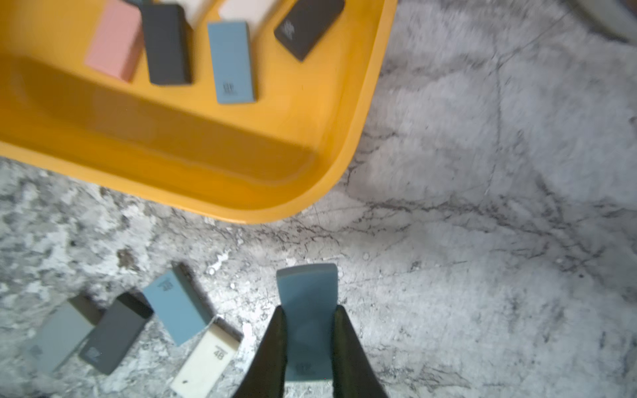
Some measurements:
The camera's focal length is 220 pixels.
Q1. what is distance of the grey-blue eraser at (307, 293) to the camera
A1. about 8.4 centimeters

Q2. what is distance of the yellow storage box at (241, 165) to the camera
A2. about 15.9 centimeters

Q3. what is distance of the spot at (160, 210) to the camera
A3. about 16.0 centimeters

Q4. what is distance of the spot at (171, 77) to the camera
A4. about 14.6 centimeters

Q5. what is distance of the spot at (418, 107) to the camera
A5. about 16.5 centimeters

Q6. what is distance of the spot at (311, 330) to the camera
A6. about 8.5 centimeters

